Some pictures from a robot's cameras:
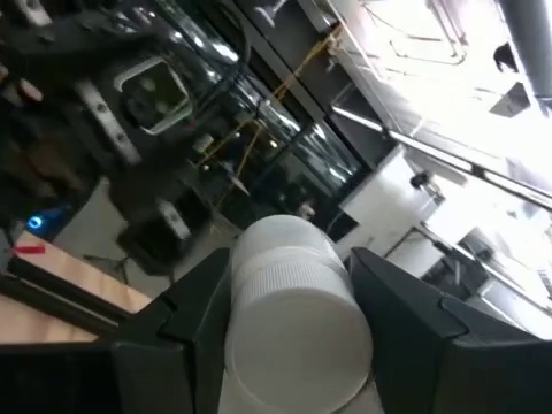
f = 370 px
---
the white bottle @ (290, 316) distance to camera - 82 mm
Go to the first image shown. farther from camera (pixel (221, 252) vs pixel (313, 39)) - pixel (313, 39)
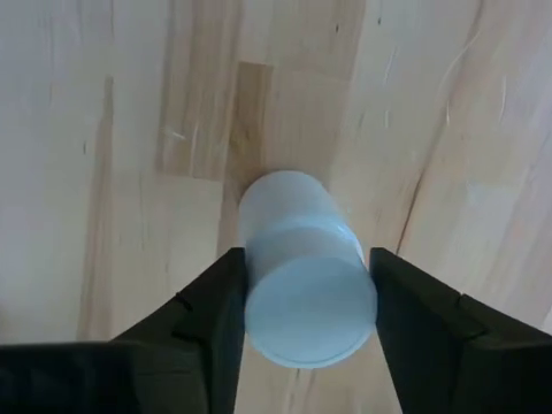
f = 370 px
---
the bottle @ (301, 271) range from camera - 91 mm
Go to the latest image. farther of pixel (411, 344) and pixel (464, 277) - pixel (464, 277)
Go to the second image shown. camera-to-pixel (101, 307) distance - 173 mm
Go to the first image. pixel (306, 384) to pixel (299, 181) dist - 4627 mm
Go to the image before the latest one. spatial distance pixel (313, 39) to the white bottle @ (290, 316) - 4682 mm
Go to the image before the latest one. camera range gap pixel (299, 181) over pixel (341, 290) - 4603 mm
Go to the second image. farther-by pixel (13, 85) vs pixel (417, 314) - 60 mm
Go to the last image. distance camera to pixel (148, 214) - 158 mm
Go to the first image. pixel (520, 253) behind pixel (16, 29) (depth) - 3906 mm
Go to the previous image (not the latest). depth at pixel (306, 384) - 85 mm
